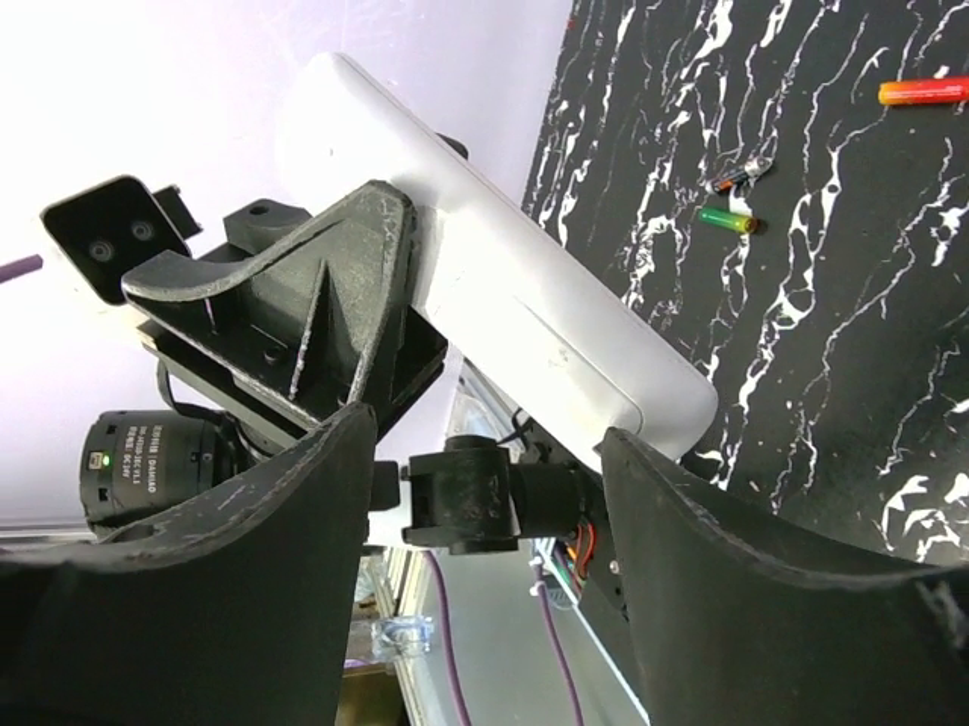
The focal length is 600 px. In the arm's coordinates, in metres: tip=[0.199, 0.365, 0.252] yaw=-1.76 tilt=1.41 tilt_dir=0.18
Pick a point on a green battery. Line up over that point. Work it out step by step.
Green battery: pixel (729, 220)
Going straight down, the gripper lands at: (576, 452)
Gap right in the picture ~ -0.107 m, after correcting for the viewing angle (in raw pixels, the point is right of the landing spot)
Gap up in the picture ~ 0.177 m
Picture right, in the arm's axes = (cos(yaw), sin(yaw)) = (cos(-1.76), sin(-1.76)) = (-0.188, -0.982)
Picture up, in the arm's axes = (-sin(yaw), cos(yaw)) = (0.982, -0.188)
Move = gap right * picture right + gap up * picture up = -0.107 * (-0.188, -0.982) + 0.177 * (0.982, -0.188) = (0.194, 0.072) m
Goal = tip + move = (0.199, 0.365) + (0.194, 0.072) = (0.393, 0.437) m
Length of the move = sqrt(0.194**2 + 0.072**2) = 0.207 m
Already lined up (within 0.02 m)? 0.207 >= 0.02, so no
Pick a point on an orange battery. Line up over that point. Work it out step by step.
Orange battery: pixel (933, 89)
Going straight down, the gripper lands at: (576, 452)
Gap right in the picture ~ 0.016 m
Gap up in the picture ~ 0.177 m
Picture right, in the arm's axes = (cos(yaw), sin(yaw)) = (cos(-1.76), sin(-1.76)) = (-0.188, -0.982)
Picture up, in the arm's axes = (-sin(yaw), cos(yaw)) = (0.982, -0.188)
Move = gap right * picture right + gap up * picture up = 0.016 * (-0.188, -0.982) + 0.177 * (0.982, -0.188) = (0.171, -0.049) m
Goal = tip + move = (0.199, 0.365) + (0.171, -0.049) = (0.370, 0.316) m
Length of the move = sqrt(0.171**2 + (-0.049)**2) = 0.178 m
Already lined up (within 0.02 m)? 0.178 >= 0.02, so no
